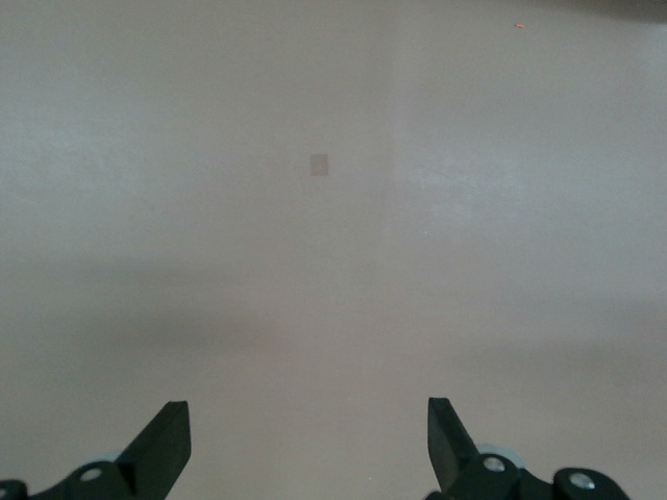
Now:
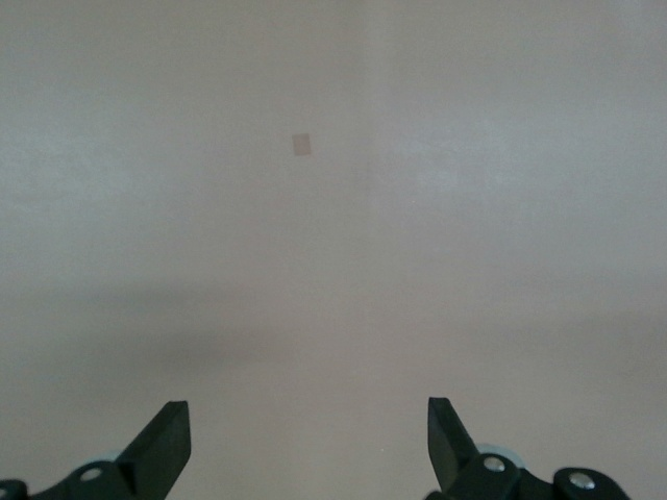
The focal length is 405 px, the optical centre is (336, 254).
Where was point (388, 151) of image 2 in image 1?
[405, 180]
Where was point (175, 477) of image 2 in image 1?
on the gripper
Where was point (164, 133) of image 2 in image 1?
[181, 140]
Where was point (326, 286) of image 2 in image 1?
[330, 309]
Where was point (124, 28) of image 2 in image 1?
[152, 31]
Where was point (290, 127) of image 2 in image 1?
[309, 146]
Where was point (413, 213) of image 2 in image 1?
[424, 243]
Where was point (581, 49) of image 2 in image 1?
[604, 97]
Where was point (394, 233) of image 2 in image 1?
[403, 262]
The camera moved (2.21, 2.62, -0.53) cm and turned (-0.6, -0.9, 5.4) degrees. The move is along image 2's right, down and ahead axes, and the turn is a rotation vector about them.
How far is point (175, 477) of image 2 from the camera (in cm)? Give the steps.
Match in image 1: it moves with the camera, so can't triangulate
Estimated depth ≈ 13.5 cm
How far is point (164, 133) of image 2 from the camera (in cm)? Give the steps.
Match in image 1: (181, 140)
Lens distortion: small
With the camera's turn undone = (181, 140) rotated by (0.6, 0.9, -5.4) degrees = (178, 151)
Shift in y = 151 - 133 = 18 px
Pixels from centre = 151 - 254 = -103 px
Depth = (focal length * move down - pixels from centre * move ahead) / shift = (405 * 2.62 - (-103) * (-0.53)) / 18 = (1061.1 - 54.59) / 18 = 1006.51 / 18 = 55.9 cm
